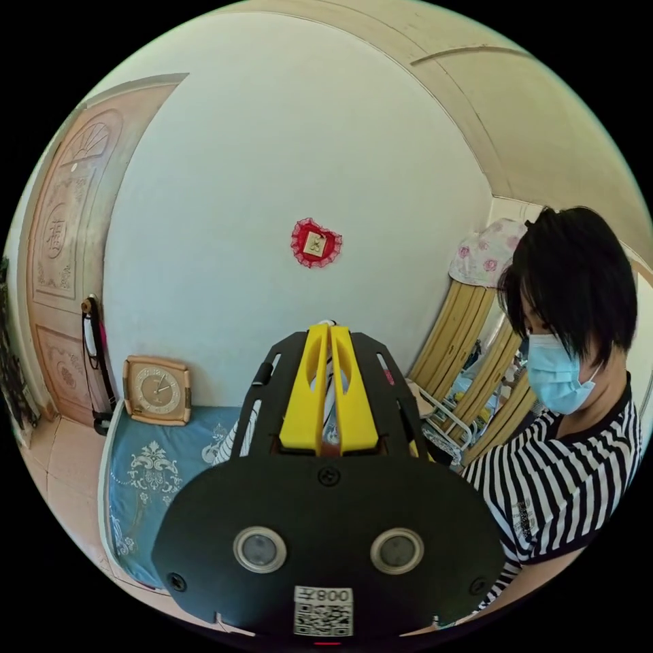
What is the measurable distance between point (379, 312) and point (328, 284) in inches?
22.76

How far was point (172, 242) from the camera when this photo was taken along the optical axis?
0.704m

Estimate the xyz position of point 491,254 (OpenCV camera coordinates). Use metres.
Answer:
(1.707, -0.827, 1.489)

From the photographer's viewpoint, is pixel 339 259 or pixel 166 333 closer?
pixel 166 333

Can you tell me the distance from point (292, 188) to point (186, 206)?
586 mm

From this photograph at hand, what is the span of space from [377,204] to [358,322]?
928mm

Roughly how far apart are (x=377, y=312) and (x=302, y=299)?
0.692m

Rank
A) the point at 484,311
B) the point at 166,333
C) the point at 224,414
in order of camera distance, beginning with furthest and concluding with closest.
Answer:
the point at 484,311, the point at 224,414, the point at 166,333

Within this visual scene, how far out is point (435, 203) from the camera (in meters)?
1.375

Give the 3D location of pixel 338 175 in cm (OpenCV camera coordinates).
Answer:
(4.8, -97.9, 95.4)

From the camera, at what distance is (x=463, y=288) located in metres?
1.784

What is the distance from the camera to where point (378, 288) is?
1500mm

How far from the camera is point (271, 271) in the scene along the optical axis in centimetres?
106.4

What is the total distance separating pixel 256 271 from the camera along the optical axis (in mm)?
1020

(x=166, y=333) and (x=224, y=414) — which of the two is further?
(x=224, y=414)

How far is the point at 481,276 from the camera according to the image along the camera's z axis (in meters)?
1.591

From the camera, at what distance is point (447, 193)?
1386 mm

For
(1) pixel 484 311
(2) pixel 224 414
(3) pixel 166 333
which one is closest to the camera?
(3) pixel 166 333

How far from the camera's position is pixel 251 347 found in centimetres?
120.3

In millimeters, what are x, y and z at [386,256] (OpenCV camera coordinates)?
(436, -598, 1400)

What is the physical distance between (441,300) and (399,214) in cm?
122.3

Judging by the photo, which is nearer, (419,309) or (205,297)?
(205,297)

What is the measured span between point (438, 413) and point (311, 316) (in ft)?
6.183
